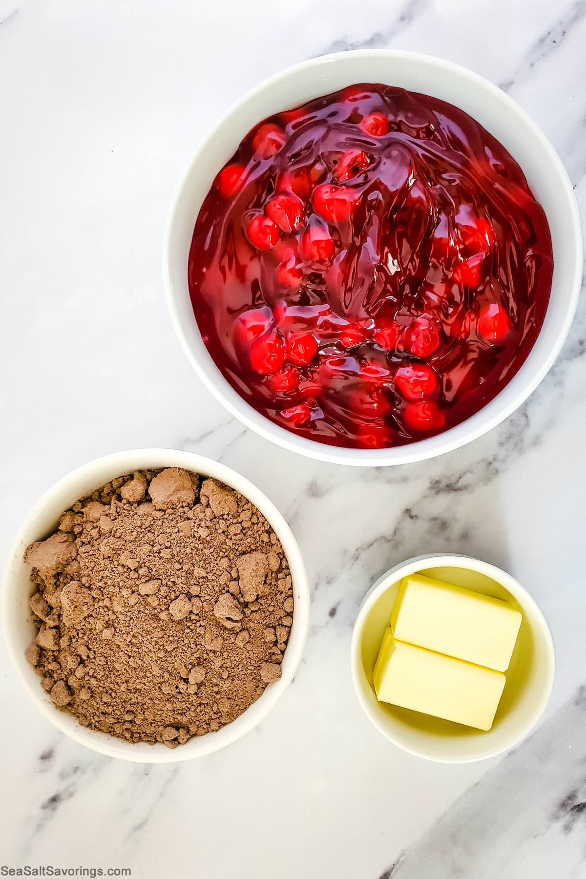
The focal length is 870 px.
Q1. Is the glossy red syrup nearer than 87 centimetres to the camera or not? (Y/N)
A1. Y.

Q2. Is the butter stick located at (x=455, y=621) nearer than 20 centimetres to the camera or not? (Y/N)
A2. N.

Q3. Is the pale yellow butter located at (x=436, y=683) nearer than 22 centimetres to the camera or not? (Y/N)
A3. N.

